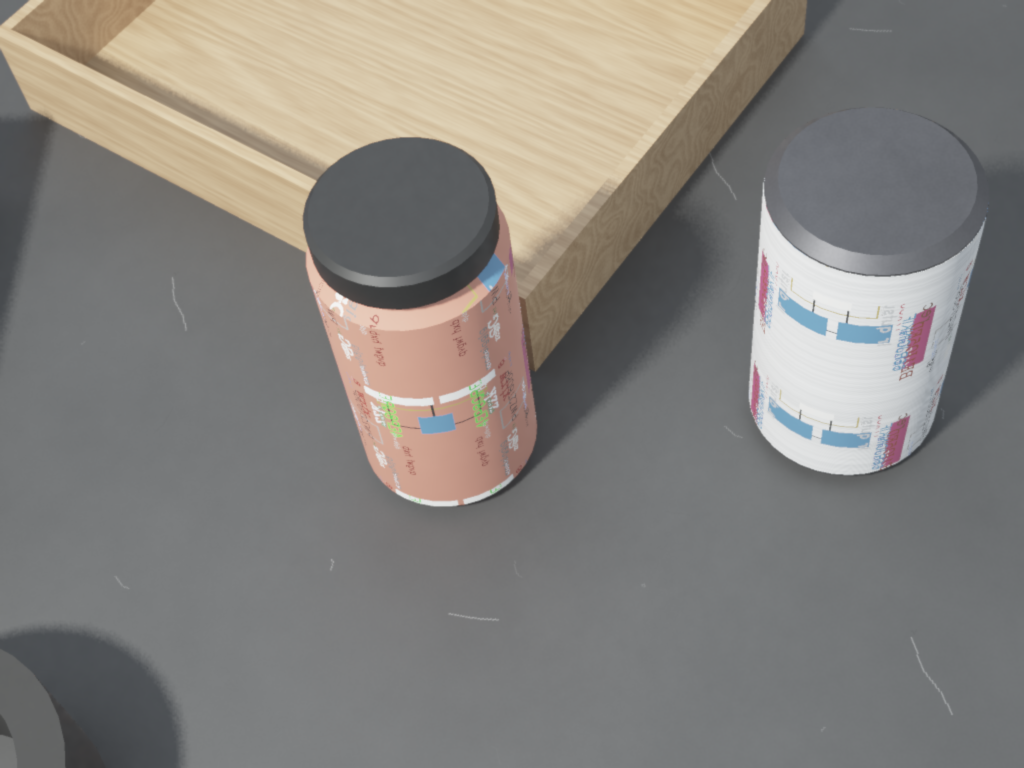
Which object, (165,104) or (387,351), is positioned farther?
(165,104)

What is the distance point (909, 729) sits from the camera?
1.585 ft

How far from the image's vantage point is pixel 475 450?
1.677 feet

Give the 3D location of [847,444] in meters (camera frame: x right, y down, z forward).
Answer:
(0.113, 0.020, 0.515)

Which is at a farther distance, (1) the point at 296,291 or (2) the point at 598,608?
(1) the point at 296,291

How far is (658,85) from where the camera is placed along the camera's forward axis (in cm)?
64.5

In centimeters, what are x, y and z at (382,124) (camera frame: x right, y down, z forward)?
(-5.5, -11.0, 64.7)

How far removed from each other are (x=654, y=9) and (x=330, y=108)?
0.490 ft

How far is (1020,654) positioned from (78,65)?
42.6cm

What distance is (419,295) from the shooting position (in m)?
0.440

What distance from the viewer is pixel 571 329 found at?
0.582m

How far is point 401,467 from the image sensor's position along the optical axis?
521 millimetres

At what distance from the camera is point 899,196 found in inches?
17.62

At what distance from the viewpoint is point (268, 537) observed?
21.39 inches

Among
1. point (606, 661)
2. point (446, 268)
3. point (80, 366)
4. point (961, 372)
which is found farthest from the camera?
point (80, 366)

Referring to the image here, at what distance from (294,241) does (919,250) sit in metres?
0.272

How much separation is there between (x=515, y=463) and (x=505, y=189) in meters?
0.137
